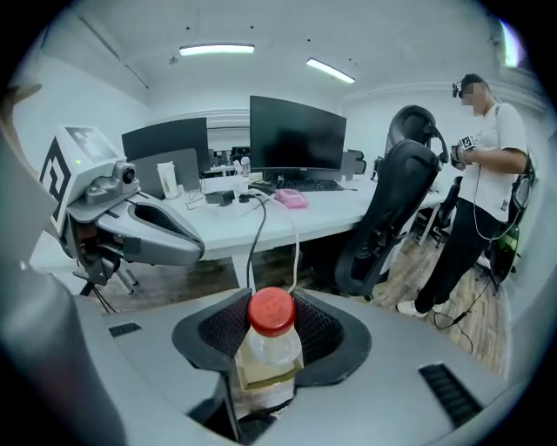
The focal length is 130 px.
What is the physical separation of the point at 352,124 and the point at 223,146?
3.43 meters

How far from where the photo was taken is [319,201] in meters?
0.53

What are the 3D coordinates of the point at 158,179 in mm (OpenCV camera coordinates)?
(-694, -252, 605)

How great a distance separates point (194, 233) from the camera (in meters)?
0.14

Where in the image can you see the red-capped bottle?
(268, 351)

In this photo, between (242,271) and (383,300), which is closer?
(242,271)

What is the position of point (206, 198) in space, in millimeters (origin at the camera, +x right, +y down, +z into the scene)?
(-229, -77, 401)

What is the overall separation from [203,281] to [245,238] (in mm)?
1014

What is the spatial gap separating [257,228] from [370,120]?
390.2 centimetres

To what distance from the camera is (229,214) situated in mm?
405

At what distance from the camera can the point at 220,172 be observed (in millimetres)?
2965

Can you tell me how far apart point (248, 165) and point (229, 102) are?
8.186 feet

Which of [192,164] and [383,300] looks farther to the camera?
[383,300]

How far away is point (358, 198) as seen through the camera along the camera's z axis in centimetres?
60.8

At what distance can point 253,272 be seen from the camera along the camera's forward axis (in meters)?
1.15

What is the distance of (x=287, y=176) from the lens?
83.2cm

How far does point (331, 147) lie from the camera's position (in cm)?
72.9

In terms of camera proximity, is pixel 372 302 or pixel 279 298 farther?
pixel 372 302
